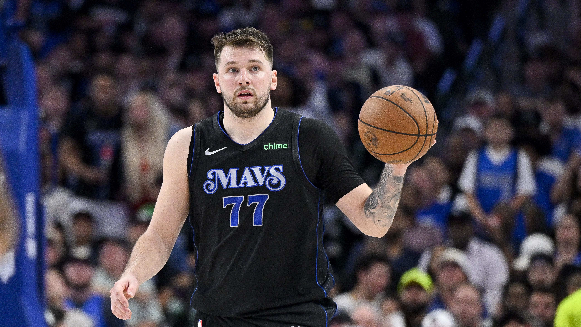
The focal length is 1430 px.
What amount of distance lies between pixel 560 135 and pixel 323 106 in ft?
14.0

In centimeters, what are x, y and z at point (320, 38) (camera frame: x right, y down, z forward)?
(51, -212, 2436)

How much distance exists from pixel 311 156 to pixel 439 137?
533 inches

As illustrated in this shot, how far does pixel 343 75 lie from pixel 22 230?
12.3 m

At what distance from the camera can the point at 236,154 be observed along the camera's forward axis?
7.08 m

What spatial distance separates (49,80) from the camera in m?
20.7

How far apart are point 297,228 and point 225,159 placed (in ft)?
1.73

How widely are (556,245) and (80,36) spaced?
33.4 ft

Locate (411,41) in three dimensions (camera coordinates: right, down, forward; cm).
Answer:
(193, -195, 2291)

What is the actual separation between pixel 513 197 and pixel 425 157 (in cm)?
240

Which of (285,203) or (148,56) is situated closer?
(285,203)

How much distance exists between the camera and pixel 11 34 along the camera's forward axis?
10.8 meters

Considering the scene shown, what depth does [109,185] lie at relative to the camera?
17.7 metres

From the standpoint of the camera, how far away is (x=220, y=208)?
22.8 ft

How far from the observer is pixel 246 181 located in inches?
273

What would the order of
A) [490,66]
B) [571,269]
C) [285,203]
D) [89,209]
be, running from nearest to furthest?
[285,203]
[571,269]
[89,209]
[490,66]

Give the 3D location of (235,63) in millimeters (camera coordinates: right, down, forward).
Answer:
(-269, -491, 7027)

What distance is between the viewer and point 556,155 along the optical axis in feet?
57.2

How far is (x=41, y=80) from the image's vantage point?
66.4 feet

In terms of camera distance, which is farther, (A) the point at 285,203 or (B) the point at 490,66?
(B) the point at 490,66

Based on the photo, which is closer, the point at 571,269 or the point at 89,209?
the point at 571,269

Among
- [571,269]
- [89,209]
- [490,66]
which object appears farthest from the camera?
[490,66]

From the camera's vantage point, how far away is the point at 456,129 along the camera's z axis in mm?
19406
